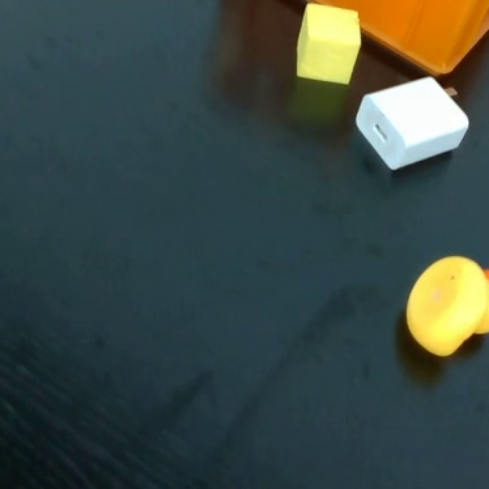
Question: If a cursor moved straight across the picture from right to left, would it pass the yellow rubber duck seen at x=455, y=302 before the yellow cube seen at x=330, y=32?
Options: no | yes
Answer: yes

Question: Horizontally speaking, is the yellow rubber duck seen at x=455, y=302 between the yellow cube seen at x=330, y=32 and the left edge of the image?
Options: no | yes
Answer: no

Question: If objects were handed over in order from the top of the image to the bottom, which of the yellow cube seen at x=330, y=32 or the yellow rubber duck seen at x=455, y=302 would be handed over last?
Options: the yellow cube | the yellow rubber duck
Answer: the yellow rubber duck

